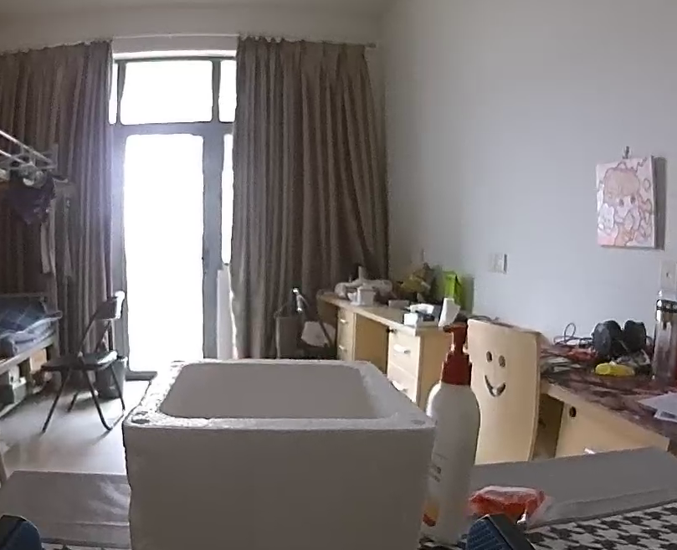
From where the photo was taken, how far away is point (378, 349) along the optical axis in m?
2.74

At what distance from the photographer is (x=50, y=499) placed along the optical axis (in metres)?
0.43

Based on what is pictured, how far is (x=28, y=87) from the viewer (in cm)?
333.1

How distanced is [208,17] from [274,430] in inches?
163.81

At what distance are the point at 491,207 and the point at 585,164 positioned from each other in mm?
736

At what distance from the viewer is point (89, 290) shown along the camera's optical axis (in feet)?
11.31

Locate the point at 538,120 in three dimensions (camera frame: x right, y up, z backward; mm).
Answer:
(879, 693, -2069)

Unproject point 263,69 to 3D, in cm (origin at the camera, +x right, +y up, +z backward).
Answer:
(-52.4, 161.6, -378.6)

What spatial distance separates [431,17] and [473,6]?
596 mm

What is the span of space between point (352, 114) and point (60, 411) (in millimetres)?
3032

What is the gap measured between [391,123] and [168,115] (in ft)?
5.65

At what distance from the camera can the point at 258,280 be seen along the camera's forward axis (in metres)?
3.78

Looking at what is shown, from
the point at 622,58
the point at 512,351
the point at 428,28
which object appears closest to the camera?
the point at 512,351

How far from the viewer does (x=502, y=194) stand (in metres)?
2.39

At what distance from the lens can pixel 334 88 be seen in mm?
3929

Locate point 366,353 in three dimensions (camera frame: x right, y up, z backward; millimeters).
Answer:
(151, -419, -2758)

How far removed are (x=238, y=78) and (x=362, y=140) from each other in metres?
1.06

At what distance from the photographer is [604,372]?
120.2cm

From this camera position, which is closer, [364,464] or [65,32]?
[364,464]

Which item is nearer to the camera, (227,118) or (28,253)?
(28,253)

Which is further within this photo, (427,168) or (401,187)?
(401,187)

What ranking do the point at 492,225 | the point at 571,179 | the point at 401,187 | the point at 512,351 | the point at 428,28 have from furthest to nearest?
the point at 401,187, the point at 428,28, the point at 492,225, the point at 571,179, the point at 512,351

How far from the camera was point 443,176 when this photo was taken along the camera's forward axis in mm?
3034
